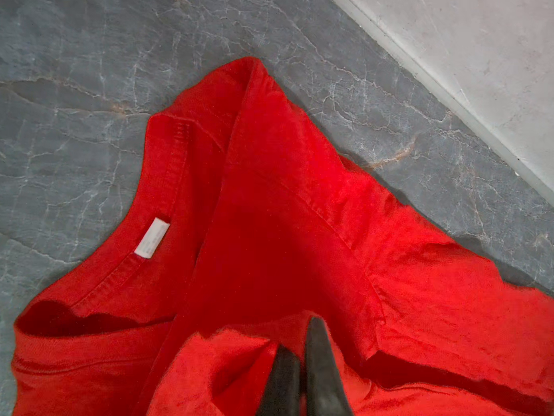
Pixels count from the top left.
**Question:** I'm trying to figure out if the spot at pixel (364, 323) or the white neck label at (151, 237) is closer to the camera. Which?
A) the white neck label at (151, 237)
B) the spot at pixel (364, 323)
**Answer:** A

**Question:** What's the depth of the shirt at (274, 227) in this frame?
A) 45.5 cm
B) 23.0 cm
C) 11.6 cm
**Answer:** B

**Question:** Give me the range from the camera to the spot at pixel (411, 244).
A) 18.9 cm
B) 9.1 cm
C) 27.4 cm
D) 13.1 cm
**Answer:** C

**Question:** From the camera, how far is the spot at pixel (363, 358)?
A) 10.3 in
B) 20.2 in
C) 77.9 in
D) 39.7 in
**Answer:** A

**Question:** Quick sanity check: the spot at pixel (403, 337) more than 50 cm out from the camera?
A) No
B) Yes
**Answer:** A

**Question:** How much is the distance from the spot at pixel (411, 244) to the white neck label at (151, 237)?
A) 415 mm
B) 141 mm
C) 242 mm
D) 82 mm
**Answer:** C

